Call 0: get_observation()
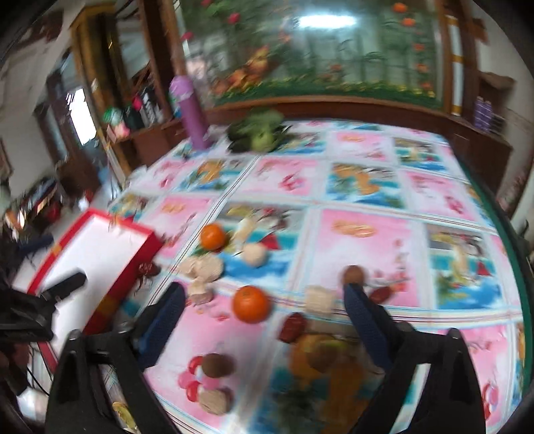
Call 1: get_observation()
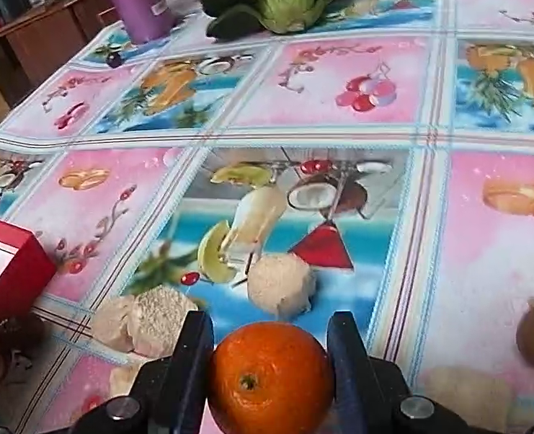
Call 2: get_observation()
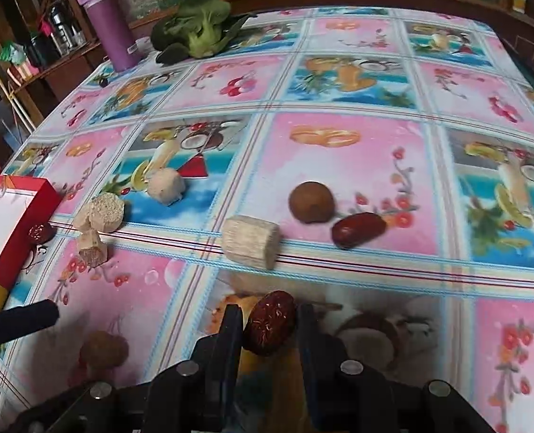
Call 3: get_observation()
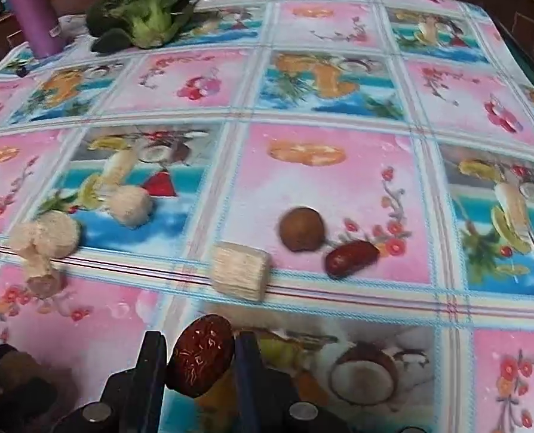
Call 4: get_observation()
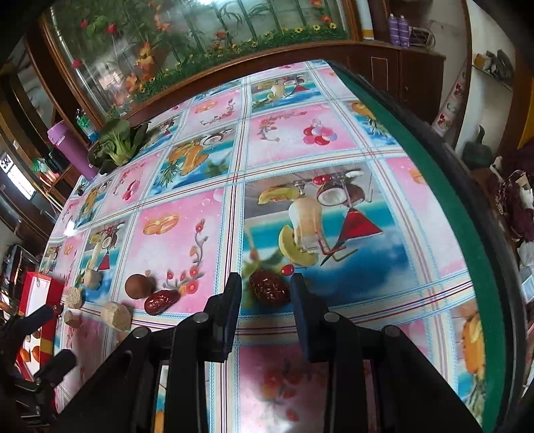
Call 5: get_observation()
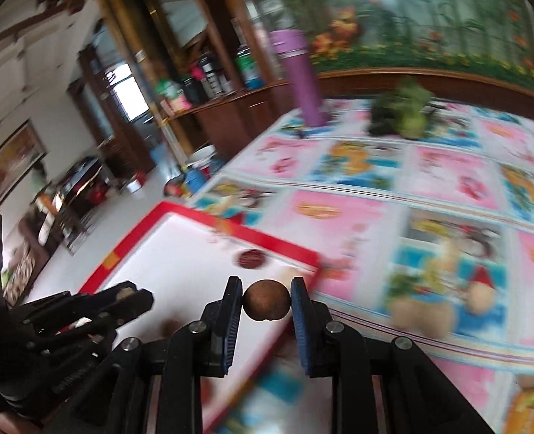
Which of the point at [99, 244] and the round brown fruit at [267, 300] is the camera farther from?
the point at [99, 244]
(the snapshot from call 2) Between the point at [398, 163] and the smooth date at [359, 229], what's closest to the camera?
the smooth date at [359, 229]
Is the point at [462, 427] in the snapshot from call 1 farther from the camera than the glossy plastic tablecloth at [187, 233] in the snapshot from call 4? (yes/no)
no
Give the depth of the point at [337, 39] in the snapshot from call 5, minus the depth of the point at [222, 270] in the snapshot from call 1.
28 in
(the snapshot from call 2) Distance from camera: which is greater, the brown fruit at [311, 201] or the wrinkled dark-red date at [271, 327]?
the brown fruit
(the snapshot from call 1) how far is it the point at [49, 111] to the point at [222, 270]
~13 in
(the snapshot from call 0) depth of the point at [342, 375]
~5 in
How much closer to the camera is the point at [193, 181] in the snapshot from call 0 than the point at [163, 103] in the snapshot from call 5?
50 in
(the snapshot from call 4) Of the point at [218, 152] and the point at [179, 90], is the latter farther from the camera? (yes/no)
yes
